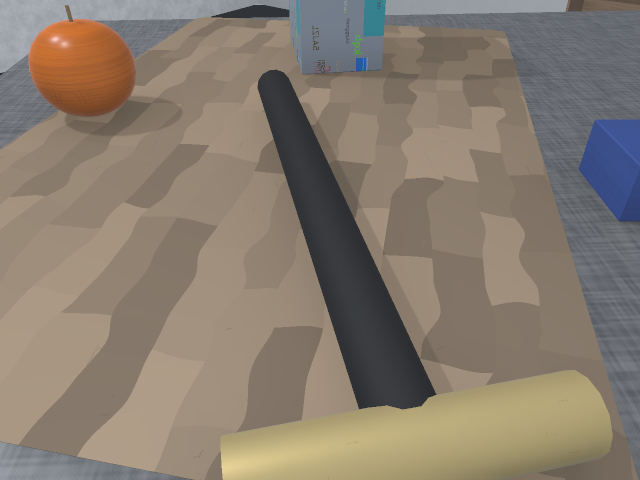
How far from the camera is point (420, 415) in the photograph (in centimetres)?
14.7

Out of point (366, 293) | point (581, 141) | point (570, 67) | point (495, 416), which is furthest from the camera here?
point (570, 67)

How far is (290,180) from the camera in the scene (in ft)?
0.887

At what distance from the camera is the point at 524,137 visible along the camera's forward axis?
347 mm

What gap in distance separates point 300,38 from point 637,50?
32.4 centimetres

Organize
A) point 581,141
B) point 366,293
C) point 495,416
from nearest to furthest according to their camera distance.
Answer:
point 495,416
point 366,293
point 581,141

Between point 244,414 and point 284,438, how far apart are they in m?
0.040

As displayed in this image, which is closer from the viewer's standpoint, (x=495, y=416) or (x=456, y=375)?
(x=495, y=416)

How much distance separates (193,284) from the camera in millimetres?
232

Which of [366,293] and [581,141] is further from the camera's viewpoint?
[581,141]

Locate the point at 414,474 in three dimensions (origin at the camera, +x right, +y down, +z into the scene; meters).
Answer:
(0.025, 0.063, 0.140)

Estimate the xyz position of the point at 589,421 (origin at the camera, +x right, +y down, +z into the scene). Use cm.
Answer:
(7.7, 5.2, 14.9)

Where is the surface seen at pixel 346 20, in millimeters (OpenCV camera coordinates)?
(22, -179, 425)

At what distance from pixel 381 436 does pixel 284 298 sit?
0.305ft

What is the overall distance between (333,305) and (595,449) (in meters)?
0.094

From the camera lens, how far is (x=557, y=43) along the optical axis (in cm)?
51.4

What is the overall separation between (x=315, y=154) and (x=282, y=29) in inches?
13.32

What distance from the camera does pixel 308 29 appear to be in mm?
425

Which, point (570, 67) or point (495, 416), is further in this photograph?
point (570, 67)

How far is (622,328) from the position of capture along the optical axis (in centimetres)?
20.9

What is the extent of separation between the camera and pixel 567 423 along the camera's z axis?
14.8 centimetres

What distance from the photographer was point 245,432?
0.147 m

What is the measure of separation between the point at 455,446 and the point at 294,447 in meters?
0.044
